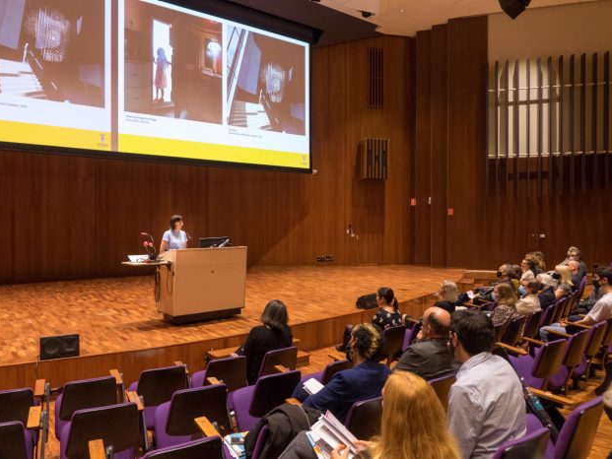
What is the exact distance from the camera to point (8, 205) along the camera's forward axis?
25.5 feet

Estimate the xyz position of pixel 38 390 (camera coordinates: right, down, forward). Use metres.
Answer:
(-1.57, 0.95, 3.02)

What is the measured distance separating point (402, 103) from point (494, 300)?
278 inches

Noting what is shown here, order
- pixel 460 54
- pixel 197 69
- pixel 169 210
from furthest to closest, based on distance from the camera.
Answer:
pixel 460 54 → pixel 169 210 → pixel 197 69

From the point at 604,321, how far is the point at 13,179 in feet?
25.7

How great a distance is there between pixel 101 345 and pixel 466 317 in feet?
10.7

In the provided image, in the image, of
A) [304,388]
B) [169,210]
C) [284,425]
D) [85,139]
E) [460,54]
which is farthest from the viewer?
[460,54]

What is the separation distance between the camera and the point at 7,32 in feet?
19.3

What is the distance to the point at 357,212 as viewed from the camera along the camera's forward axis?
11543 mm

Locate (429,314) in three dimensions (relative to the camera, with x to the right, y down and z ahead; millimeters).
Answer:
(669, 463, 2838)

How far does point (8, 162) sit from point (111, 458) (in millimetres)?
6993

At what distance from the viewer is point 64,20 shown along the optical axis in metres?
6.28

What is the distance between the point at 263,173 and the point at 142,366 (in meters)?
6.84

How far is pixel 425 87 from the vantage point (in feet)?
38.1

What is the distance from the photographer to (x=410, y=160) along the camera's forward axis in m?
12.0

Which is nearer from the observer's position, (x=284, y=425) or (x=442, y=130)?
(x=284, y=425)

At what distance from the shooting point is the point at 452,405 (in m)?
1.93

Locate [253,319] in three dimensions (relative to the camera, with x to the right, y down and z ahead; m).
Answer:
(-0.55, 0.95, 5.47)

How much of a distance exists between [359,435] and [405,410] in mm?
969

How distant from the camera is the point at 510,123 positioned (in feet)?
35.0

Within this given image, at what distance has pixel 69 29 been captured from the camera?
6.32 metres

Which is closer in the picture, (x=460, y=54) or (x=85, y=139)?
(x=85, y=139)

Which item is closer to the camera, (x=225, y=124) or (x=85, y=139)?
(x=85, y=139)
